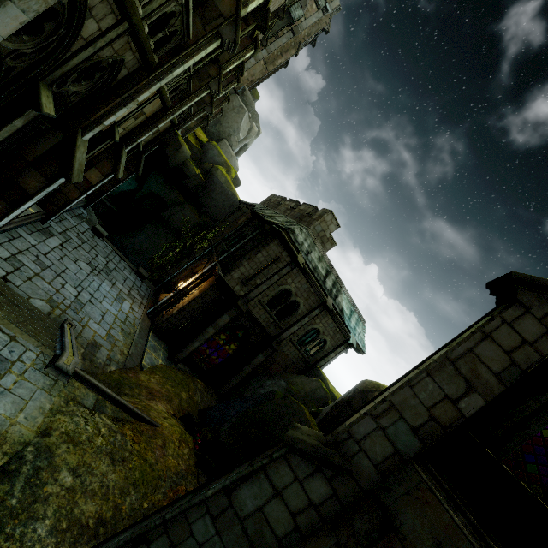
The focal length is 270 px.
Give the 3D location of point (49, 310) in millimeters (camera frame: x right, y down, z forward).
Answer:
(-8838, 1431, 10773)

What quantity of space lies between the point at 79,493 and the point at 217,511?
3328 millimetres

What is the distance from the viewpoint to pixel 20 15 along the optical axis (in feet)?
11.3

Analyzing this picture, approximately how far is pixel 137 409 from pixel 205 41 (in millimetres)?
11470

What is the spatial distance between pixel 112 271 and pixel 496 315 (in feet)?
61.4

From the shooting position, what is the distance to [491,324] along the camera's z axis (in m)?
4.11

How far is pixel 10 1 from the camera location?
3.19 metres

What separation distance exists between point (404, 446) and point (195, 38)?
11.4m

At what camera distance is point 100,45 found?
5.98 metres

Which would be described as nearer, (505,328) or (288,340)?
(505,328)

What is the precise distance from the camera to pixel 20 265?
10930 mm

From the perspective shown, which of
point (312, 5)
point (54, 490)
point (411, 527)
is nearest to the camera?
point (411, 527)

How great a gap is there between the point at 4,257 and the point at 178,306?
7.93 m

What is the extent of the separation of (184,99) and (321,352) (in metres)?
17.3

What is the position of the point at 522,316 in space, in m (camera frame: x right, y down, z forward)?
(3.69, 0.63, 4.06)

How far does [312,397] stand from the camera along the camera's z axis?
16.2m

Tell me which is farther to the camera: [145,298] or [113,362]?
[145,298]

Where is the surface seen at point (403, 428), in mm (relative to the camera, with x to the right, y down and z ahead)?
(1859, 2214, 3926)

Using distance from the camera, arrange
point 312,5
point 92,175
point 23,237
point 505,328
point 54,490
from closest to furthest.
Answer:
1. point 505,328
2. point 54,490
3. point 23,237
4. point 92,175
5. point 312,5

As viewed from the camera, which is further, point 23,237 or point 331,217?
point 331,217

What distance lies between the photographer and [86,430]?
20.9ft

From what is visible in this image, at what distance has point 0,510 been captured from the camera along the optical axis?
4344mm

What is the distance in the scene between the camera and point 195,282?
17250 millimetres
